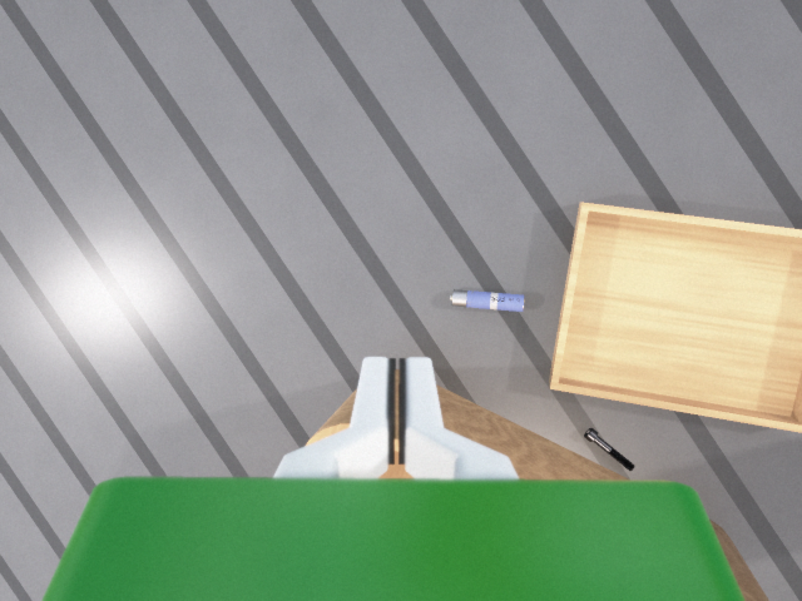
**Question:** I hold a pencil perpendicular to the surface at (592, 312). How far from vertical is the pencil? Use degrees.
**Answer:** 0

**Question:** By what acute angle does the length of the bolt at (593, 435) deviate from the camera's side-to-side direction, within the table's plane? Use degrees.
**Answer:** 38

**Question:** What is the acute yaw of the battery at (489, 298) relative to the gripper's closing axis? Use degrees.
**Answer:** 3

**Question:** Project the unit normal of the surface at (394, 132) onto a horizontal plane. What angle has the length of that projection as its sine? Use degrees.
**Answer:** 0

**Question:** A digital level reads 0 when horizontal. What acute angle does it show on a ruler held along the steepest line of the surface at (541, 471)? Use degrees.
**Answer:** 90

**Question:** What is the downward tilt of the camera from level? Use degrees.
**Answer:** 76

